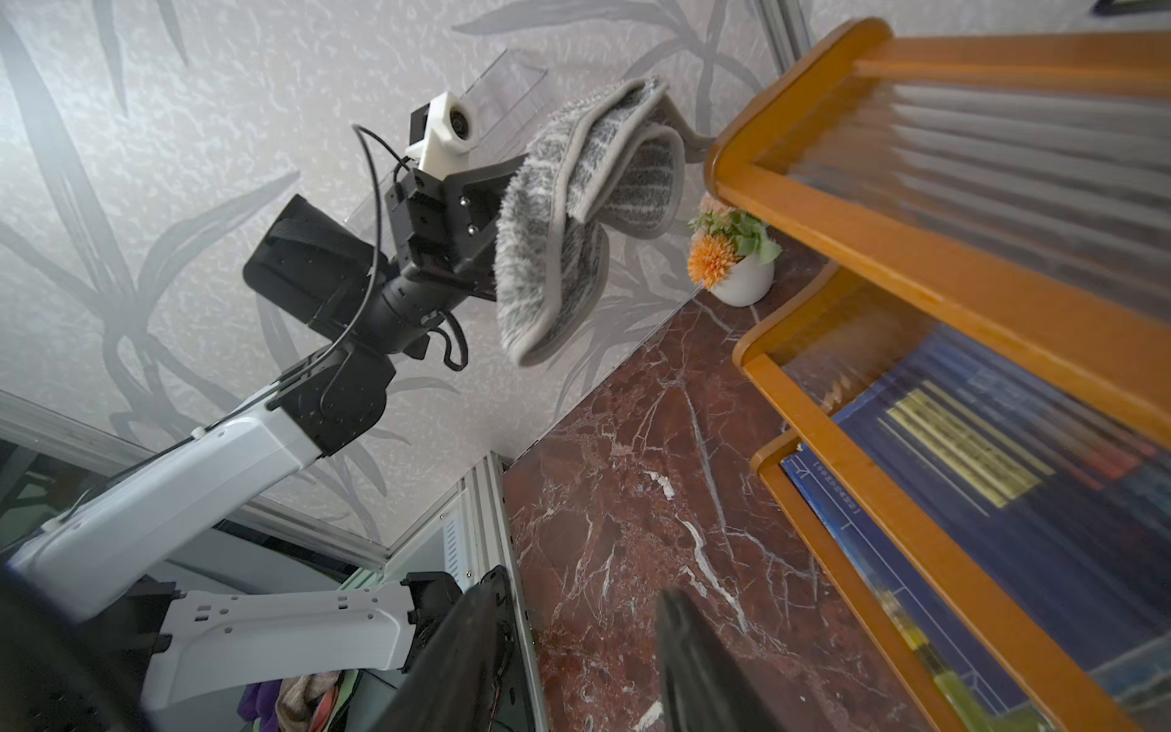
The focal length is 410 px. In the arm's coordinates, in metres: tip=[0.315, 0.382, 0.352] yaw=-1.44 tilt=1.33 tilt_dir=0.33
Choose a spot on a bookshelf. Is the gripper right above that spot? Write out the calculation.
Bookshelf: pixel (888, 240)
Where the gripper would land: below the image
Gap right in the image ~ 0.108 m
Gap up in the image ~ 0.107 m
Image right, in the arm's axes = (cos(yaw), sin(yaw)) = (cos(-1.44), sin(-1.44)) = (0.130, -0.991)
Image up, in the arm's axes = (-sin(yaw), cos(yaw)) = (0.991, 0.130)
Move = gap right * image right + gap up * image up = 0.108 * (0.130, -0.991) + 0.107 * (0.991, 0.130) = (0.120, -0.093) m
Goal = tip + move = (0.315, 0.382) + (0.120, -0.093) = (0.435, 0.289) m
Distance to move = sqrt(0.120**2 + (-0.093)**2) = 0.152 m
Lined up (within 0.02 m)? 0.152 >= 0.02, so no
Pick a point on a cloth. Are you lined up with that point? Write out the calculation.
Cloth: pixel (571, 210)
Where the gripper would land: below the image
Gap right in the image ~ 0.001 m
Gap up in the image ~ 0.178 m
Image right, in the arm's axes = (cos(yaw), sin(yaw)) = (cos(-1.44), sin(-1.44)) = (0.130, -0.991)
Image up, in the arm's axes = (-sin(yaw), cos(yaw)) = (0.991, 0.130)
Move = gap right * image right + gap up * image up = 0.001 * (0.130, -0.991) + 0.178 * (0.991, 0.130) = (0.177, 0.022) m
Goal = tip + move = (0.315, 0.382) + (0.177, 0.022) = (0.492, 0.404) m
Distance to move = sqrt(0.177**2 + 0.022**2) = 0.178 m
Lined up (within 0.02 m)? 0.178 >= 0.02, so no
